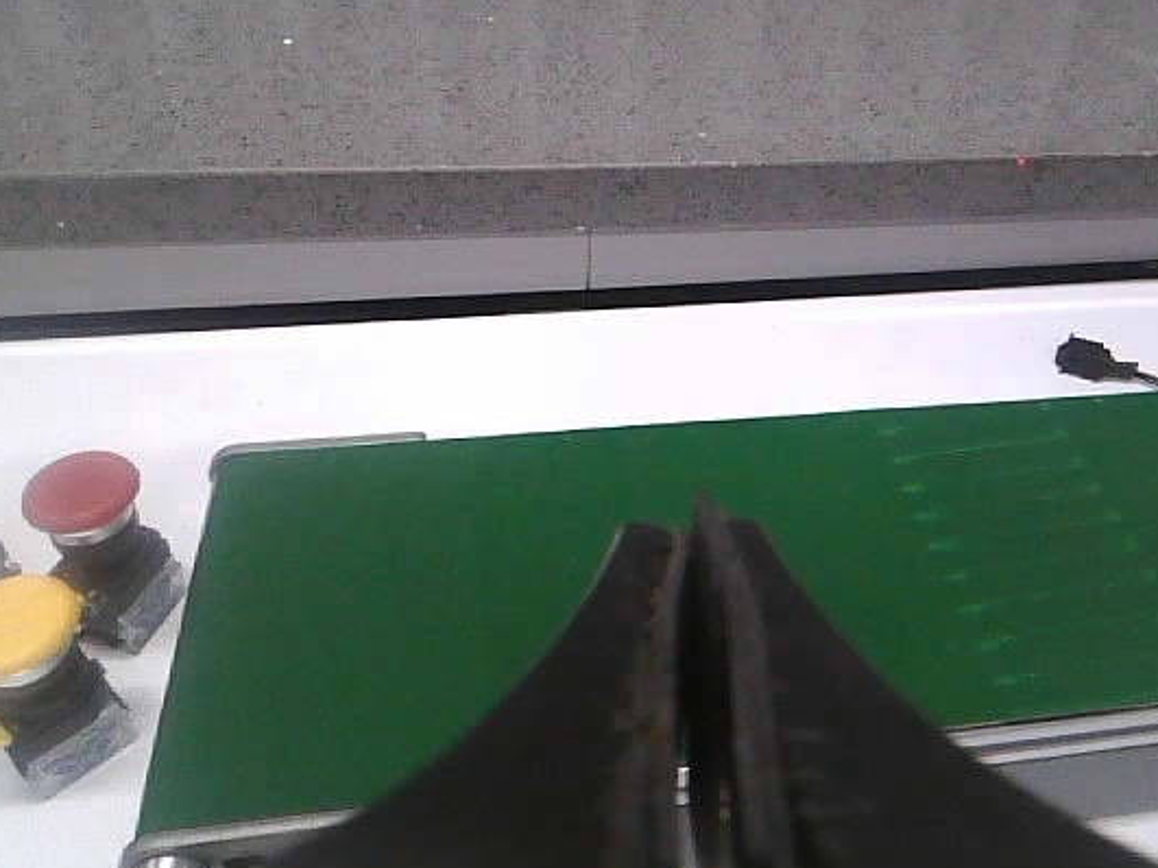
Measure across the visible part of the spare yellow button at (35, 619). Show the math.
Actual size: about 3.5 cm
Edge pixels: (35, 574), (35, 679)
Size in the image = 679 - 574 = 105 px
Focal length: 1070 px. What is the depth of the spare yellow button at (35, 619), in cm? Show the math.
Distance = focal length * actual size / size in the image = 1070 * 3.5 / 105 = 35.7 cm
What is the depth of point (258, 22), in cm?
64.8
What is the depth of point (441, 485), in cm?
40.6
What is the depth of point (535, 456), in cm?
42.1
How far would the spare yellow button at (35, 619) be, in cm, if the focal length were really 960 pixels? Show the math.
Distance = focal length * actual size / size in the image = 960 * 3.5 / 105 = 32.0 cm
